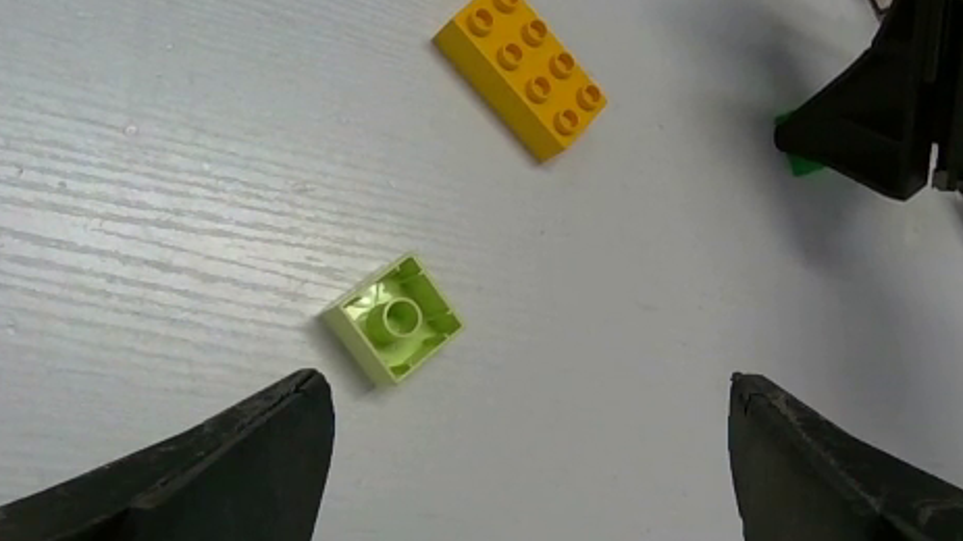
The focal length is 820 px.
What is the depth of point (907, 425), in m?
0.42
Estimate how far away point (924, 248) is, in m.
0.45
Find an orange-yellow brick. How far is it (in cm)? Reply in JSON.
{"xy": [500, 46], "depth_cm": 30.0}
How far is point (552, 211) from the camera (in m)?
0.33
